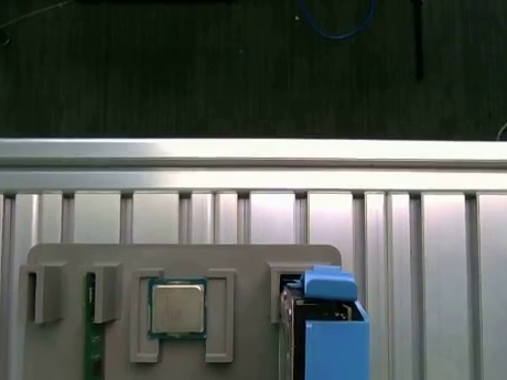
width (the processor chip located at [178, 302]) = 3.4 centimetres.
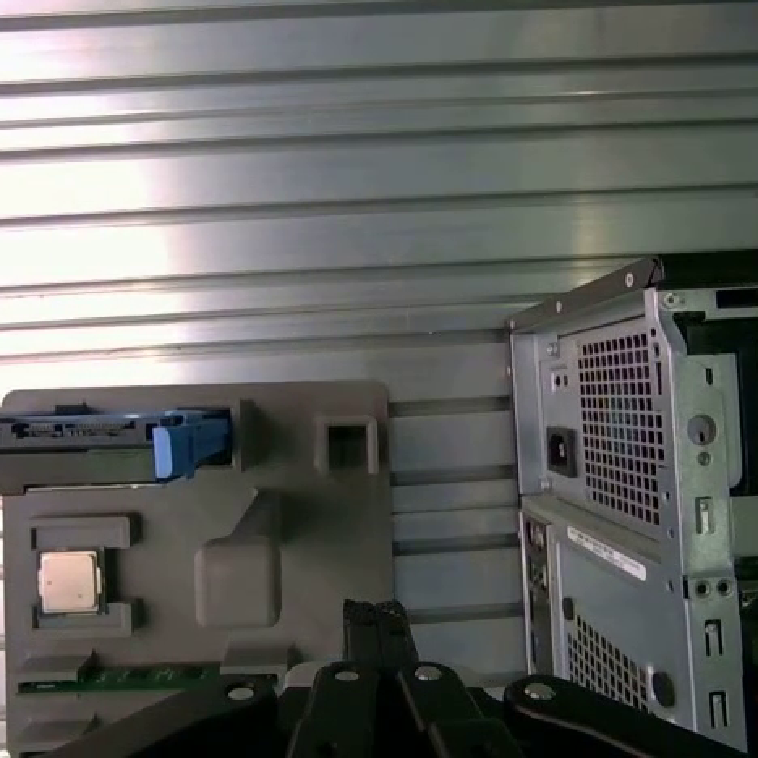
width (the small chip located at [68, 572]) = 3.3 centimetres.
